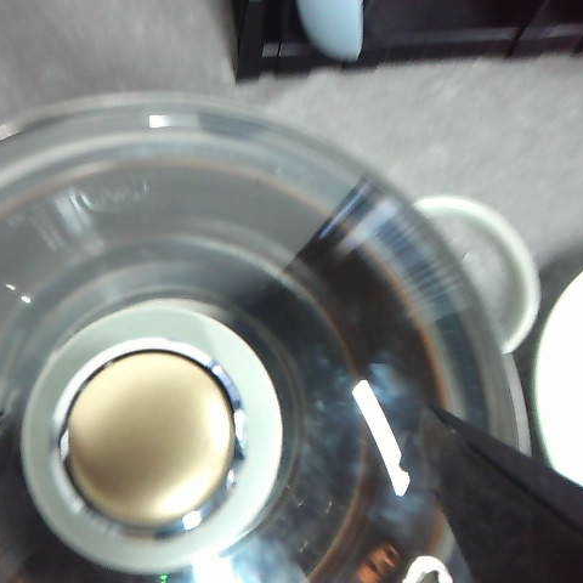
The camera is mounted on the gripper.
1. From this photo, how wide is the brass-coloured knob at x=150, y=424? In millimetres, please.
38
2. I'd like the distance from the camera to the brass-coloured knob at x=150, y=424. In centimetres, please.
13.0
